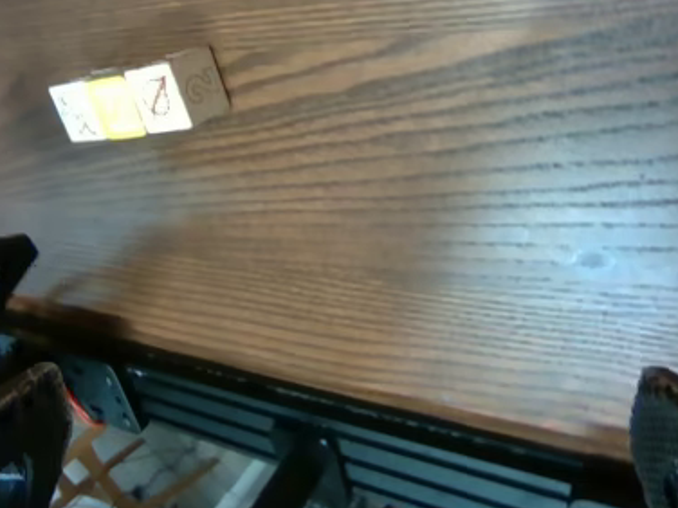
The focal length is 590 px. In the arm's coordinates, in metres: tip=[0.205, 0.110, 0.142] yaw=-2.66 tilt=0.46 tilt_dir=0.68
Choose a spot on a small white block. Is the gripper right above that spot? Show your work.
Small white block: at (69, 94)
Where the gripper would land: (532, 96)
Offset right in the picture: about -0.217 m
Offset up in the picture: about -0.028 m
Picture right, in the arm's axes = (cos(yaw), sin(yaw)) = (cos(-2.66), sin(-2.66)) = (-0.886, -0.463)
Picture up, in the arm's axes = (-sin(yaw), cos(yaw)) = (0.463, -0.886)
Move = offset right * picture right + offset up * picture up = -0.217 * (-0.886, -0.463) + (-0.028) * (0.463, -0.886) = (0.179, 0.125) m
Target = tip + move = (0.205, 0.110) + (0.179, 0.125) = (0.384, 0.235) m
Distance to move = sqrt(0.179^2 + 0.125^2) = 0.218 m
Lined up (within 0.02 m)? 0.218 >= 0.02, so no
